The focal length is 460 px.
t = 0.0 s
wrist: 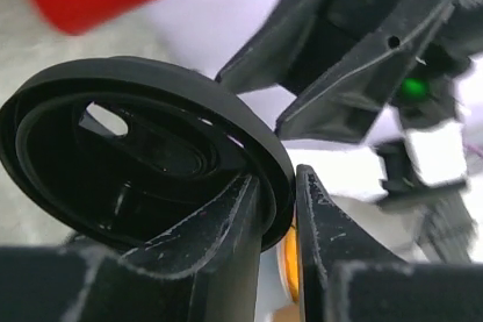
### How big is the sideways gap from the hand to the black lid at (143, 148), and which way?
Left: 4.8 centimetres

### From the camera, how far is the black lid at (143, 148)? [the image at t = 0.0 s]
15.7 centimetres

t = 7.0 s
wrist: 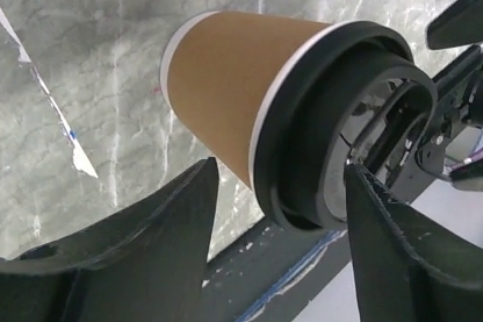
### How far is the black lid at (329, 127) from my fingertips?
2.2 centimetres

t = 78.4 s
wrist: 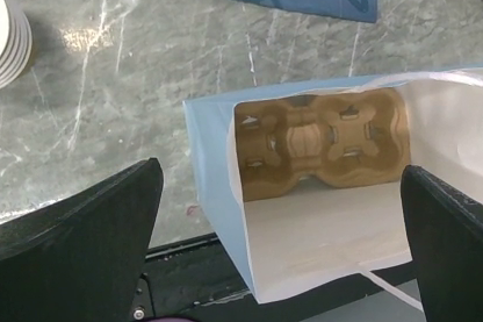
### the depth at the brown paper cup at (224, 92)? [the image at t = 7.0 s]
17.2 centimetres

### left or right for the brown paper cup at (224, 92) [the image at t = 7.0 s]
Left

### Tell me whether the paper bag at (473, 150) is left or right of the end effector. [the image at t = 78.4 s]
Right

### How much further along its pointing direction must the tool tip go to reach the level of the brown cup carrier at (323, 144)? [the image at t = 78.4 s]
20.1 centimetres

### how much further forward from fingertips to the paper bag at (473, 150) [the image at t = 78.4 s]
13.3 centimetres

